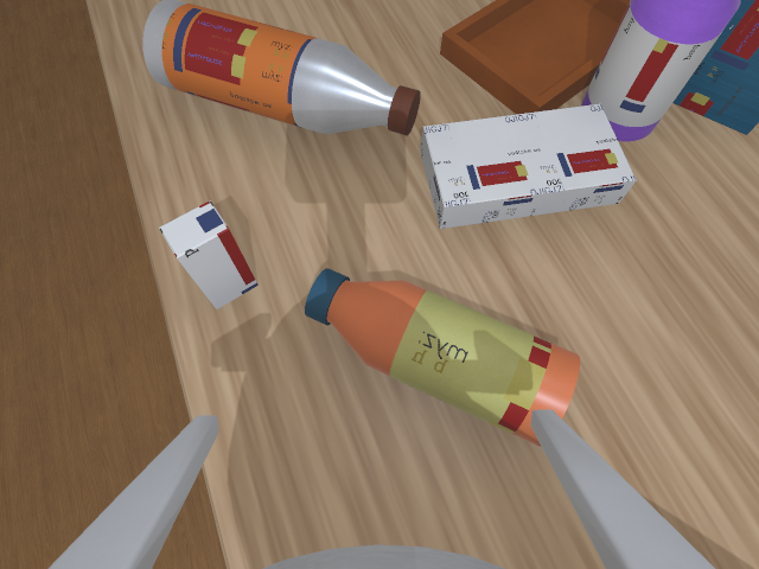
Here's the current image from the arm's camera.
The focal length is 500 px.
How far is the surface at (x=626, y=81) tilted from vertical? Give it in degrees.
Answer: 0
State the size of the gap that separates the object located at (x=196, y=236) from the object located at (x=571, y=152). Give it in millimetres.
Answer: 124
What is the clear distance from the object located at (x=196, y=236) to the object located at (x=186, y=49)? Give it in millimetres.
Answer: 100
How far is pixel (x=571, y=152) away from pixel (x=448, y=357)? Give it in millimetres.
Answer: 173
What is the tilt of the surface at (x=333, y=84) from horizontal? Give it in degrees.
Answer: 42
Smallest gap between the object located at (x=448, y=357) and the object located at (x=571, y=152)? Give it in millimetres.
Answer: 59
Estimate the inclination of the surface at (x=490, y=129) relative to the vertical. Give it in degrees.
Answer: 90
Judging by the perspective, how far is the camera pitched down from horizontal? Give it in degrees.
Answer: 65
